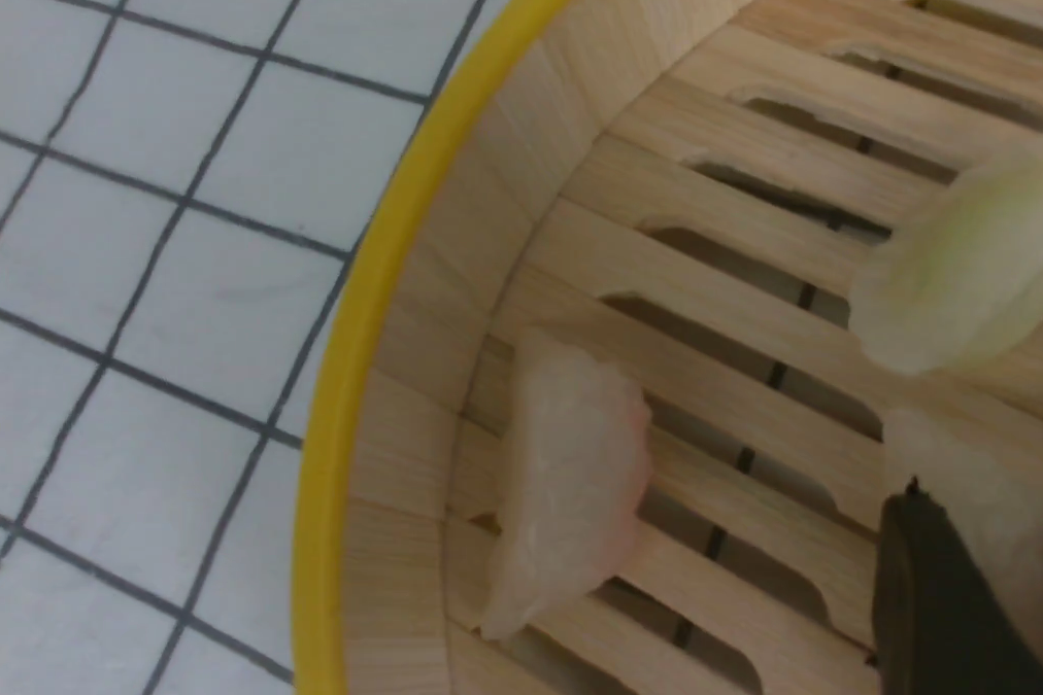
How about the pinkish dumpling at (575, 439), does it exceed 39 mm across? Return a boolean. false
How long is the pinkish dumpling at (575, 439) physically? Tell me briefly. around 37 mm
